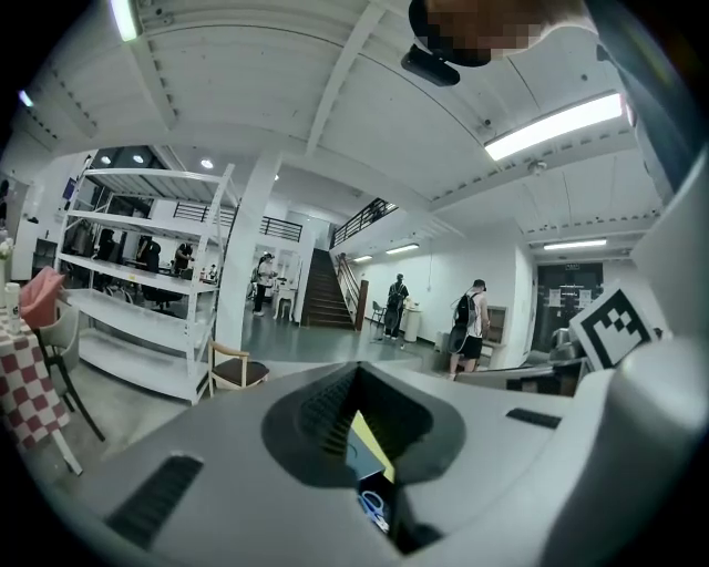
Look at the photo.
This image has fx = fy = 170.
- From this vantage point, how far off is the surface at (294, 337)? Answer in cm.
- 247.6 cm
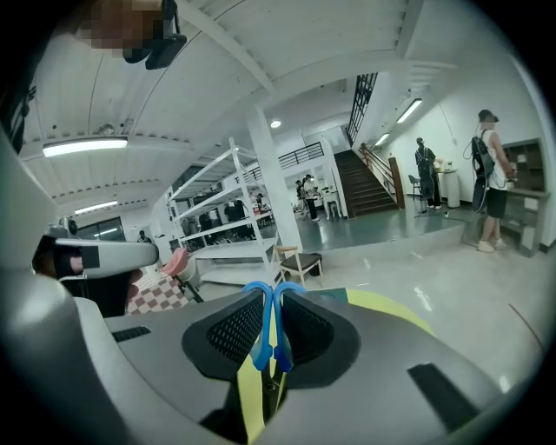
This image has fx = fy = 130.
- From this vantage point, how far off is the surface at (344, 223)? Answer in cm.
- 261.9 cm
